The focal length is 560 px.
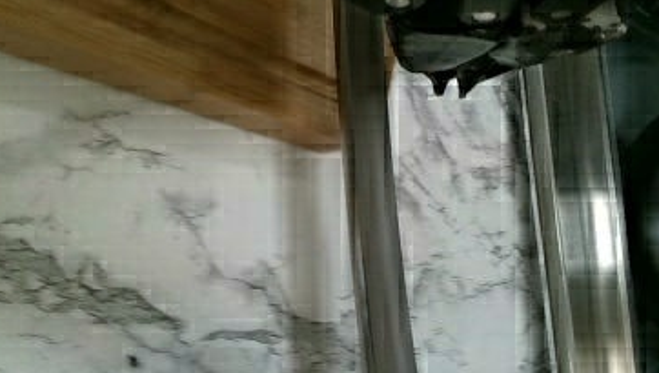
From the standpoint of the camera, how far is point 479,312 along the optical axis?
29.4 cm

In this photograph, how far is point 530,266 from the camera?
334 millimetres

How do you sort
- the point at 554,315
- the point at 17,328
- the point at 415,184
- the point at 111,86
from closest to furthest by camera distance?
1. the point at 17,328
2. the point at 111,86
3. the point at 415,184
4. the point at 554,315

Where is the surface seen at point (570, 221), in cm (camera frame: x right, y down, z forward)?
(13.7, 2.0, 31.4)

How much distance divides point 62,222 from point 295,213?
0.08 metres

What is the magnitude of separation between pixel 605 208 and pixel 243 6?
22.8 cm

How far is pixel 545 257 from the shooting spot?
1.065 ft

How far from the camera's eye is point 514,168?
0.34 metres

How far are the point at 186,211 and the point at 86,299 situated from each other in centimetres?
4.1

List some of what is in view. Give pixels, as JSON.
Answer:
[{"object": "bar handle", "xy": [372, 242]}]

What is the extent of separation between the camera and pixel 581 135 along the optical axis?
31.5 centimetres

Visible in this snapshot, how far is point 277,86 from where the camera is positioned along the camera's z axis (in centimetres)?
19.9

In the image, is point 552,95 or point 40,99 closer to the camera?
point 40,99

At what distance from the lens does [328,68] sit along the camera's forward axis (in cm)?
21.6

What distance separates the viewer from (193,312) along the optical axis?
0.622 feet

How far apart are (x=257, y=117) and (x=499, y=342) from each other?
19.2 cm

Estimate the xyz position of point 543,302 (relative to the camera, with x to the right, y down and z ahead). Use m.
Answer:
(0.128, 0.070, 0.331)

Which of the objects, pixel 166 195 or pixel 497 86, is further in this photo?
pixel 497 86
